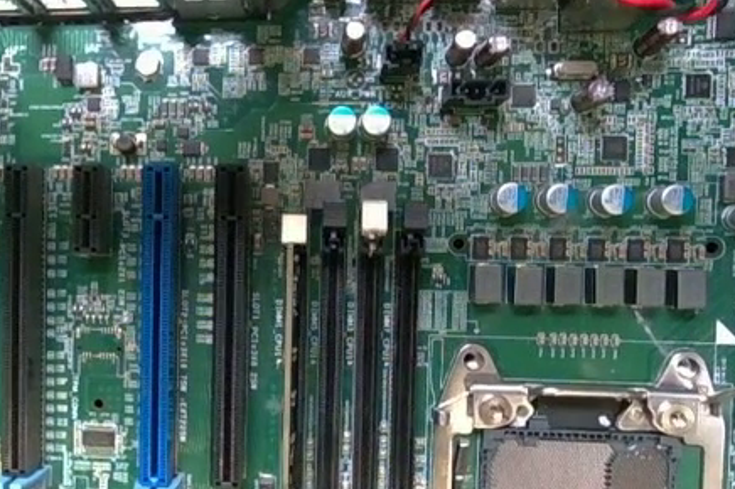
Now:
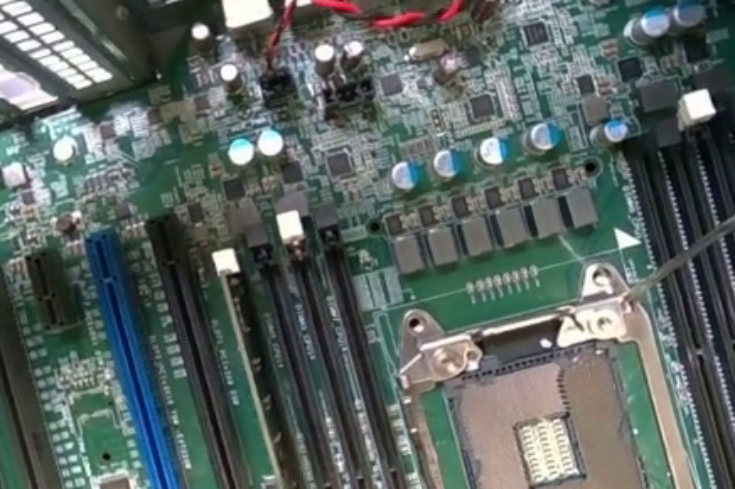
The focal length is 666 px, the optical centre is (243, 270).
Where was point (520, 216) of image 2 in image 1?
[621, 278]
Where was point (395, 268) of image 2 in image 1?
[467, 294]
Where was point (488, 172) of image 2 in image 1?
[598, 221]
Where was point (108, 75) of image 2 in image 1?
out of view
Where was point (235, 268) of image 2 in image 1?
[302, 244]
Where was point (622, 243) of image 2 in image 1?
[721, 339]
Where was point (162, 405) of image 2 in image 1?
[175, 367]
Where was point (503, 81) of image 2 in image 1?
[645, 127]
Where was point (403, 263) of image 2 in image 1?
[479, 292]
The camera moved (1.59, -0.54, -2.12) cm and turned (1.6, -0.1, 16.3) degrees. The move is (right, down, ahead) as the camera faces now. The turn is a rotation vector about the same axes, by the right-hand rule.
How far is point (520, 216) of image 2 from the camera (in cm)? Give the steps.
In image 1: (621, 278)
Lens distortion: small
With the camera's turn undone = (621, 278) rotated by (-1.6, 0.1, -16.3) degrees = (612, 190)
Parallax in x = 612 - 520 = 92 px
Pixels from centre = 612 - 243 = 369 px
Depth = (focal length * move right - pixels from centre * move ahead) / parallax = (666 * 1.59 - 369 * (-2.12)) / 92 = (1058.94 - (-782.28)) / 92 = 1841.22 / 92 = 20.0 cm
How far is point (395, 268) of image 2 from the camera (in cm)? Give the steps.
In image 1: (467, 294)
Lens distortion: small
With the camera's turn undone = (467, 294) rotated by (-1.6, 0.1, -16.3) degrees = (469, 248)
Parallax in x = 469 - 395 = 74 px
Pixels from centre = 469 - 243 = 226 px
Depth = (focal length * move right - pixels from centre * move ahead) / parallax = (666 * 1.59 - 226 * (-2.12)) / 74 = (1058.94 - (-479.12)) / 74 = 1538.06 / 74 = 20.8 cm
